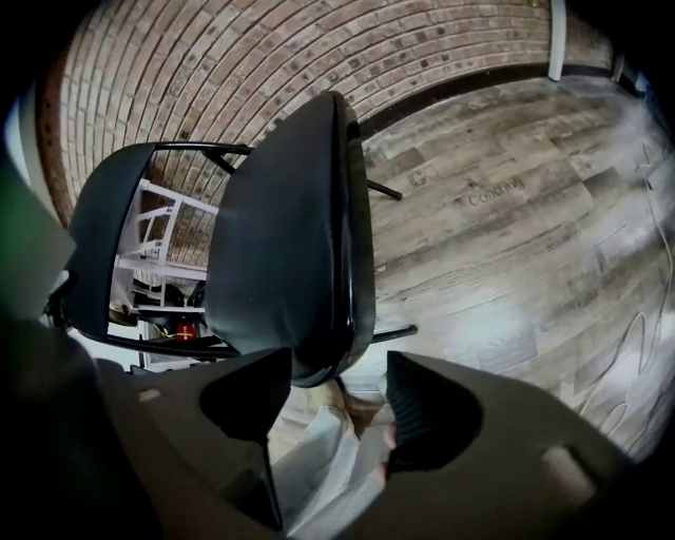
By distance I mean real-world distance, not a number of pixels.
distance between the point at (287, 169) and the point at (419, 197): 47.9 cm
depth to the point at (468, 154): 37.8 cm
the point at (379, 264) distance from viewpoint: 50.9 cm
